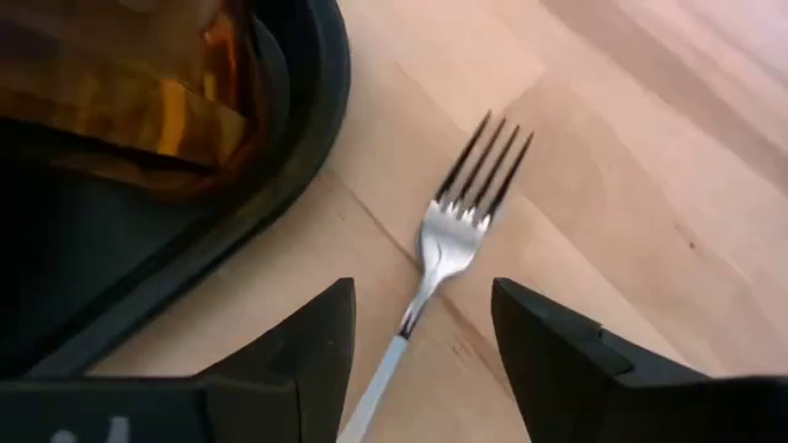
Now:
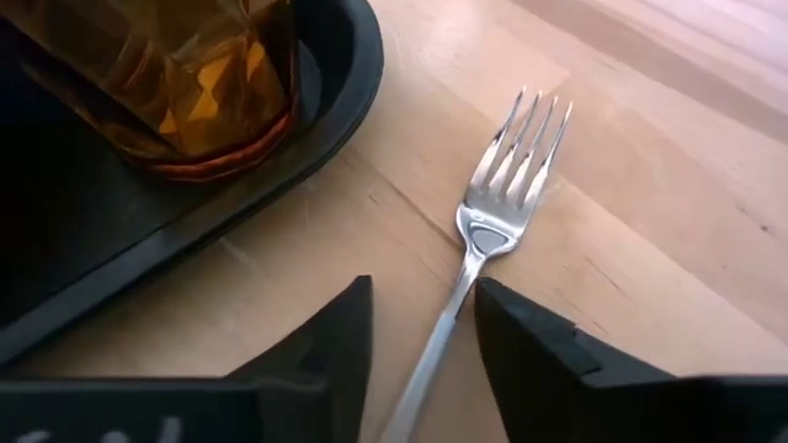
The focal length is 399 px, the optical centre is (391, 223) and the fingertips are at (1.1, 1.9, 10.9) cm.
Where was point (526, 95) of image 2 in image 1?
[493, 118]
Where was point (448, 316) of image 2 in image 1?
[401, 336]
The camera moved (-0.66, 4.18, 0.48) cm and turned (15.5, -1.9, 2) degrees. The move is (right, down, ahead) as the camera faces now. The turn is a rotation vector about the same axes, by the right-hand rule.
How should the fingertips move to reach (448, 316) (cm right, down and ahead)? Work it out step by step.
In image 1: (401, 336)
Lens distortion: small
Without the rotation = (401, 336) rotated by (-15.5, 1.9, -2) degrees = (423, 465)
Disparity in y = 465 - 316 = 149 px
Pixels from centre = 465 - 223 = 242 px
Depth = (focal length · move down - pixels from centre · move ahead) / disparity = (399 · 4.18 - 242 · 0.48) / 149 = (1667.82 - 116.16) / 149 = 1551.66 / 149 = 10.4 cm
Right of the camera = (x - centre x) · depth / focal length = (448 - 391) · 10.4 / 399 = 1.5 cm
Down from the camera = (y - centre y) · depth / focal length = (316 - 223) · 10.4 / 399 = 2.4 cm
From the fingertips = (right, down, depth) - fingertips = (1.5, 2.4, 10.4) - (1.1, 1.9, 10.9) = (0.4, 0.5, -0.5) cm
Between the fingers? yes
